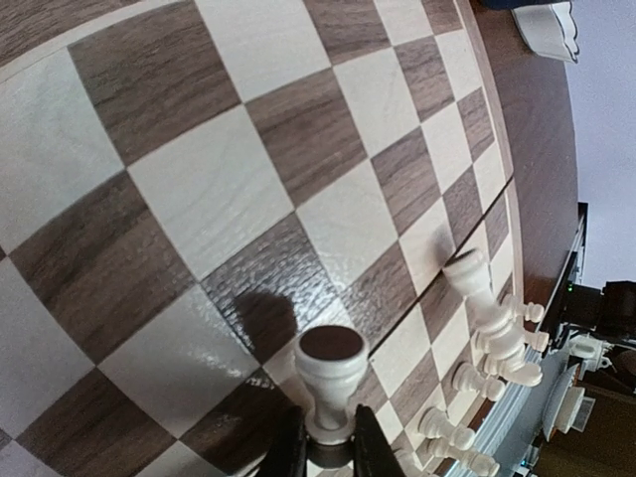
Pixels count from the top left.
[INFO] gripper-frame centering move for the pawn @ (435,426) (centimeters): 5.2 right and 5.3 down
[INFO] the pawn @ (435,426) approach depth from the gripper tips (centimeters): 3.2
